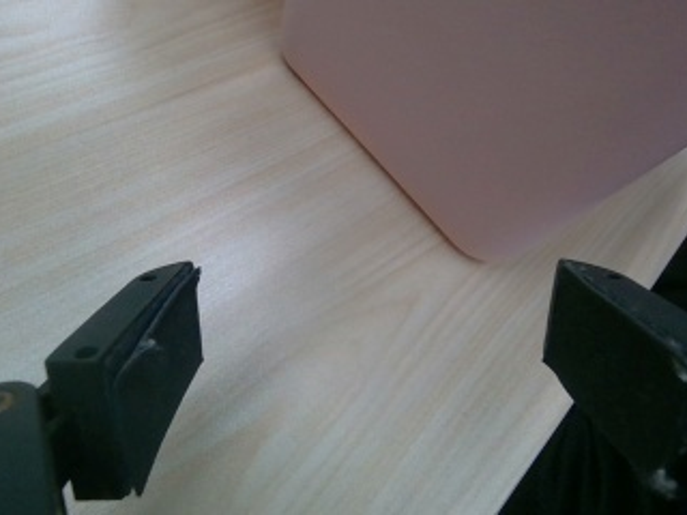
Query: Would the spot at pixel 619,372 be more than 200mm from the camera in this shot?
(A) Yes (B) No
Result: (B) No
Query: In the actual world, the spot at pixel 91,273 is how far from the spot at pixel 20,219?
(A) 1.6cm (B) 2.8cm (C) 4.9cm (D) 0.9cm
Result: (B) 2.8cm
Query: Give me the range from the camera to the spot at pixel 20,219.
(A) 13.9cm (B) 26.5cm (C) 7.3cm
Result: (A) 13.9cm
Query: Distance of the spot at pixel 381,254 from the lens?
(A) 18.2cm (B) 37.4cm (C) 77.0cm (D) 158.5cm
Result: (A) 18.2cm
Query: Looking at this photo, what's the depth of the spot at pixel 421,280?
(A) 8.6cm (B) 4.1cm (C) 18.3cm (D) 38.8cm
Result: (C) 18.3cm
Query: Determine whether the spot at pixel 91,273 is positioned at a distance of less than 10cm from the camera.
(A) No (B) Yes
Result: (A) No
